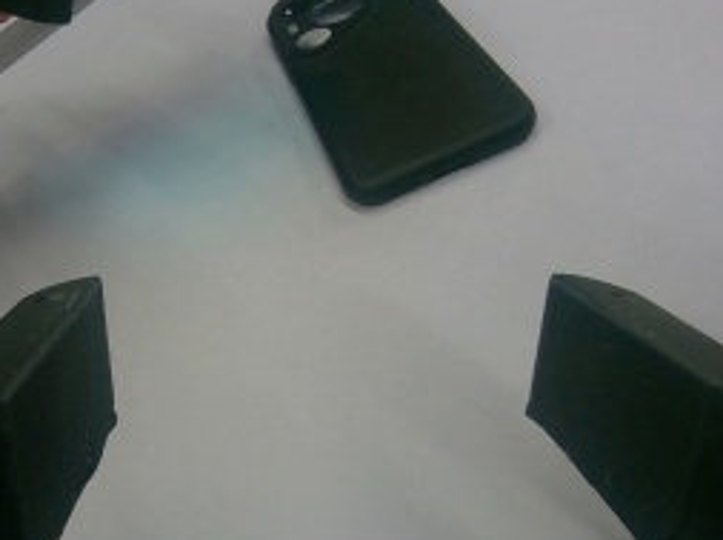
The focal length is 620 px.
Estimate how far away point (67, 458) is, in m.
0.085
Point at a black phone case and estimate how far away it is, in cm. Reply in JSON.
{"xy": [415, 107], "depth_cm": 25.2}
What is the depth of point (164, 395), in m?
0.227
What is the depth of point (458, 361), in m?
0.193
